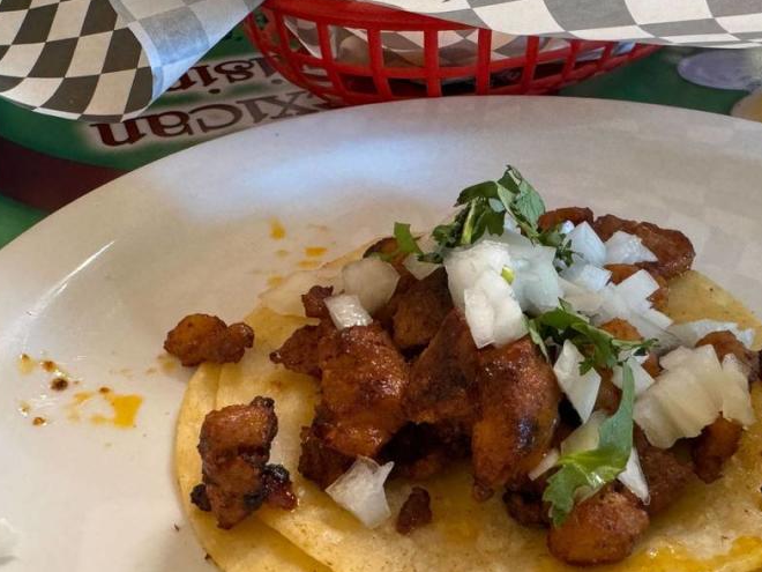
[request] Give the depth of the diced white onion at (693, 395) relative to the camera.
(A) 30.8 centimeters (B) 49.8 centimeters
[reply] (A) 30.8 centimeters
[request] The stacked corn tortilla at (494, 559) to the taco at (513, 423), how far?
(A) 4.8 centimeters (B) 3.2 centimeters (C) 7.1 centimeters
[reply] (B) 3.2 centimeters
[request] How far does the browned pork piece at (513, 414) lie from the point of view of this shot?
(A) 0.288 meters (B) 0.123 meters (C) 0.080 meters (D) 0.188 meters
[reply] (A) 0.288 meters
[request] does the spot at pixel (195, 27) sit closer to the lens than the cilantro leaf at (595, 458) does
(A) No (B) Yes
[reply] (A) No
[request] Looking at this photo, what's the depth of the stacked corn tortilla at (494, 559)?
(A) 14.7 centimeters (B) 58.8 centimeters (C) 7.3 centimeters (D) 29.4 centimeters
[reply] (D) 29.4 centimeters
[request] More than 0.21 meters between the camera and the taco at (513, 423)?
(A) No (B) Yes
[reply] (B) Yes
